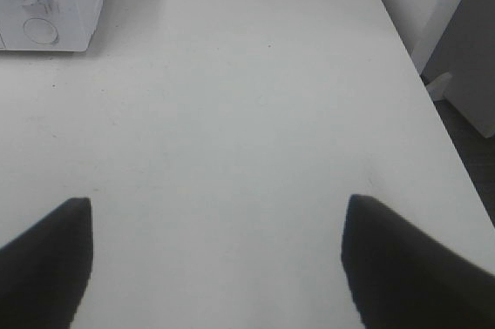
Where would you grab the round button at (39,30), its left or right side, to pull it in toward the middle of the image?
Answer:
right
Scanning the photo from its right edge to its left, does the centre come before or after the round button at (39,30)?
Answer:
before
